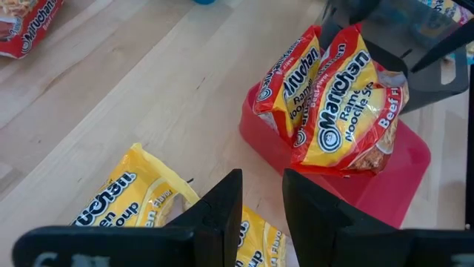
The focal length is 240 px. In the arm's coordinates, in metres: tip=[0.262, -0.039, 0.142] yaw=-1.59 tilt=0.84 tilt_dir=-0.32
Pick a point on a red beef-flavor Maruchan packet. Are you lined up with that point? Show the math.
Red beef-flavor Maruchan packet: at (285, 85)
Spot straight below the gripper: (203, 216)
Gap right in the image ~ 0.047 m
Gap up in the image ~ 0.098 m
Image right, in the arm's axes = (cos(yaw), sin(yaw)) = (cos(-1.59), sin(-1.59)) = (-0.019, -1.000)
Image up, in the arm's axes = (-sin(yaw), cos(yaw)) = (1.000, -0.019)
Move = gap right * image right + gap up * image up = 0.047 * (-0.019, -1.000) + 0.098 * (1.000, -0.019) = (0.097, -0.049) m
Target = tip + move = (0.262, -0.039) + (0.097, -0.049) = (0.359, -0.088) m
Distance to move = sqrt(0.097**2 + (-0.049)**2) = 0.109 m
Lined up (within 0.02 m)? 0.109 >= 0.02, so no
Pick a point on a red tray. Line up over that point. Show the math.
Red tray: at (381, 193)
Spot straight below the gripper: (203, 216)
Gap right in the image ~ 0.209 m
Gap up in the image ~ 0.030 m
Image right, in the arm's axes = (cos(yaw), sin(yaw)) = (cos(-1.59), sin(-1.59)) = (-0.019, -1.000)
Image up, in the arm's axes = (-sin(yaw), cos(yaw)) = (1.000, -0.019)
Move = gap right * image right + gap up * image up = 0.209 * (-0.019, -1.000) + 0.030 * (1.000, -0.019) = (0.026, -0.210) m
Target = tip + move = (0.262, -0.039) + (0.026, -0.210) = (0.288, -0.249) m
Distance to move = sqrt(0.026**2 + (-0.210)**2) = 0.212 m
Lined up before moving (within 0.02 m)? 0.212 >= 0.02, so no
